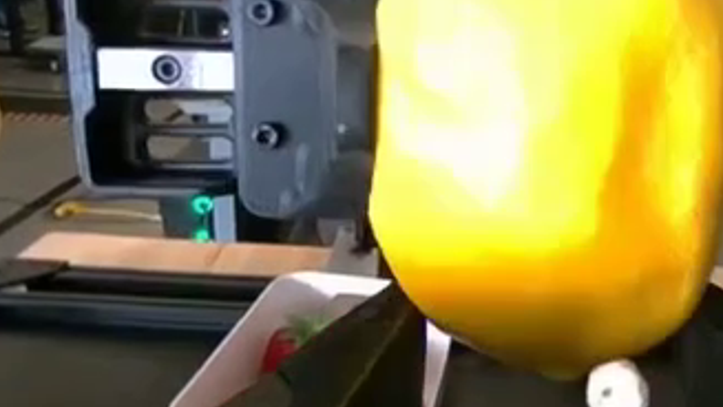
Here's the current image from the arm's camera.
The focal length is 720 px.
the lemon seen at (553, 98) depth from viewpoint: 0.078 metres.
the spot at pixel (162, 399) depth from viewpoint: 0.552 metres.
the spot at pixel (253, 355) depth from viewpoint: 0.488 metres.
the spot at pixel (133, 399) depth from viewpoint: 0.553 metres.
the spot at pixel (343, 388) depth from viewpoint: 0.072 metres.
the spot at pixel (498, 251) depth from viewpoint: 0.083 metres.
